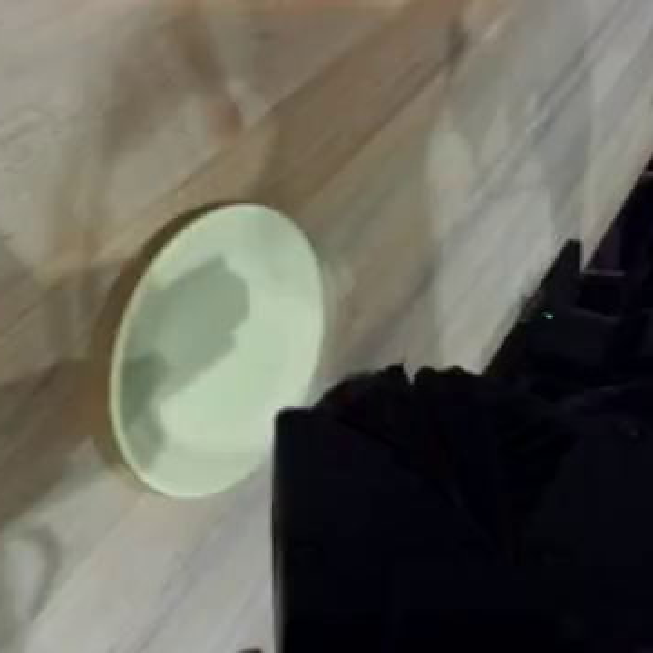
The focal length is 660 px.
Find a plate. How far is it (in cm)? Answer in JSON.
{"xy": [220, 345], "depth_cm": 25.6}
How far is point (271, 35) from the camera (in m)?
0.241
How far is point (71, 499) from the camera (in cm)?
22.1
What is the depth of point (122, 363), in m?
0.220
